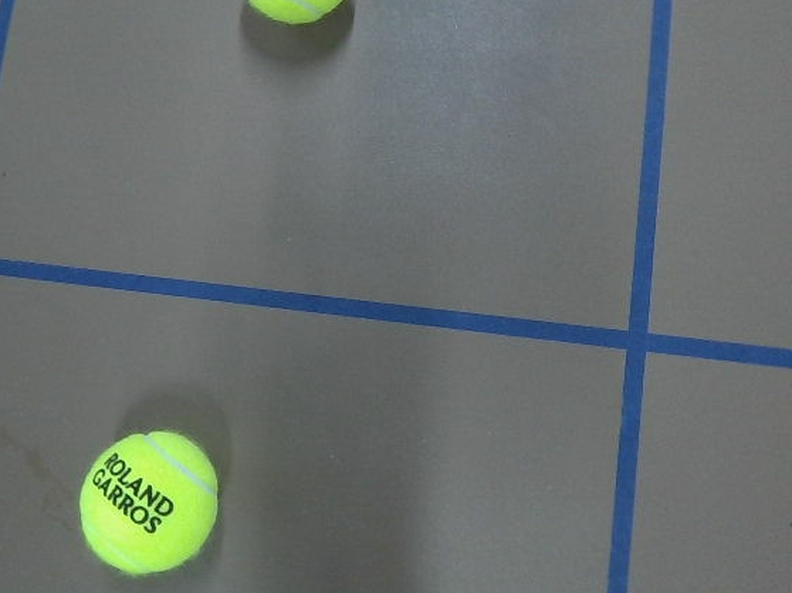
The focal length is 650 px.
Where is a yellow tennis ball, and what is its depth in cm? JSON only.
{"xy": [149, 490], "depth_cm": 31.3}
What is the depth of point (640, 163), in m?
0.365
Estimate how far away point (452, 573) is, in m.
0.352
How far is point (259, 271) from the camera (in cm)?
38.3
